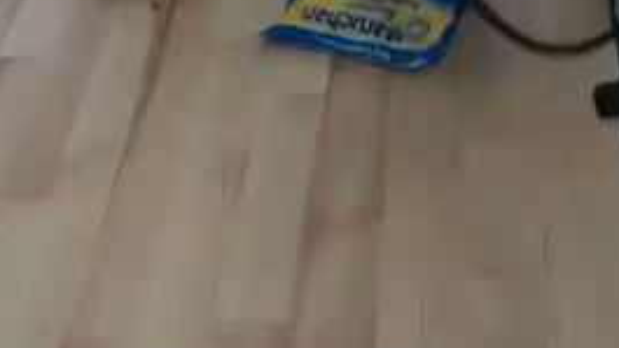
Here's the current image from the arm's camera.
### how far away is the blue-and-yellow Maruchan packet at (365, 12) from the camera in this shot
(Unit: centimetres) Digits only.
56.9

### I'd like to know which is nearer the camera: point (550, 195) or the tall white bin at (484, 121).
Not found

